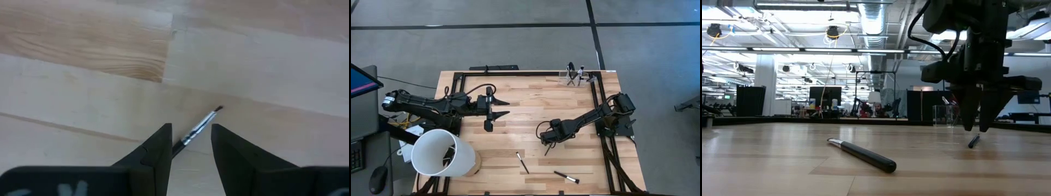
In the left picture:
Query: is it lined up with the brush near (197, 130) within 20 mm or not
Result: Yes
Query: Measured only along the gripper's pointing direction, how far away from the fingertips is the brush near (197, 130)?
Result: 1.1 cm
